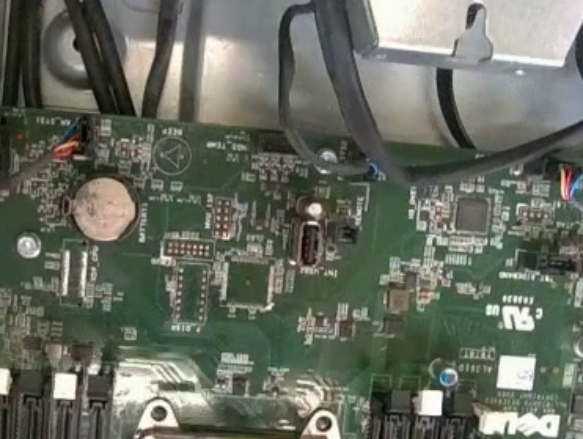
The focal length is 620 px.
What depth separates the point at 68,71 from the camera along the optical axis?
0.210m

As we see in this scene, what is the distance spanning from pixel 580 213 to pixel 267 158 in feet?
0.367

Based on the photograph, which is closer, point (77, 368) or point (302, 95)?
point (77, 368)

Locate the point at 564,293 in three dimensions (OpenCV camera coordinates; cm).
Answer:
(9.5, 2.6, 23.0)

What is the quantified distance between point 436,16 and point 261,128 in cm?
10.0

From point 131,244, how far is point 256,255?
42 mm

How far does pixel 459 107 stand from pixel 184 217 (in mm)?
107

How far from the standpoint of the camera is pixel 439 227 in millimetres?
220

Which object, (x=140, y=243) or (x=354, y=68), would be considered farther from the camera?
(x=140, y=243)

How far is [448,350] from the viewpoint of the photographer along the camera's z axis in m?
0.223

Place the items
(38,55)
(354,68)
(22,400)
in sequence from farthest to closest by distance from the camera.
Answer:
(38,55) > (22,400) > (354,68)

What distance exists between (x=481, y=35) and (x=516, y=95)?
114mm

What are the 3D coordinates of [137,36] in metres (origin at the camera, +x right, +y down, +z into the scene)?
(-0.054, -0.064, 0.215)

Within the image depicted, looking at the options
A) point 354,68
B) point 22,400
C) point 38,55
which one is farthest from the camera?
point 38,55

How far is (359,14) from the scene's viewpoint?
132 mm

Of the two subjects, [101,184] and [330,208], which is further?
[330,208]

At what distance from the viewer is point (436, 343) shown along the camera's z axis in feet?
0.729

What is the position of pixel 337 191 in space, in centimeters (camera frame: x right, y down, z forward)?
(1.5, -0.9, 21.3)

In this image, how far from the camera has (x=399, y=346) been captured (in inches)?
8.65

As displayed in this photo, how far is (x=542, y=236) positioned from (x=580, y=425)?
0.070 metres

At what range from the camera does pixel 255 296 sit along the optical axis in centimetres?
21.0

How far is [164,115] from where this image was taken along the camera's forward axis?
0.215m

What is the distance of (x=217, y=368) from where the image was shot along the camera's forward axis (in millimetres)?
208
